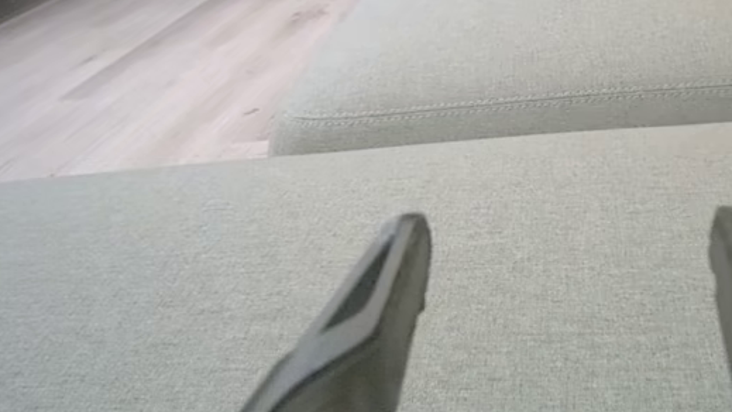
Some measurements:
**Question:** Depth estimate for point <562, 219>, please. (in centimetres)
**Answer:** 34.6 centimetres

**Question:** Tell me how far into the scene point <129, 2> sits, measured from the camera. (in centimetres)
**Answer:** 268.0 centimetres

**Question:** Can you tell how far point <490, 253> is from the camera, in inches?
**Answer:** 13.1 inches

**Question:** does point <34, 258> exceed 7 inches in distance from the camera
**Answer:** yes

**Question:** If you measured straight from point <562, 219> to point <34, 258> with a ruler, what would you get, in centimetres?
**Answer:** 29.3 centimetres

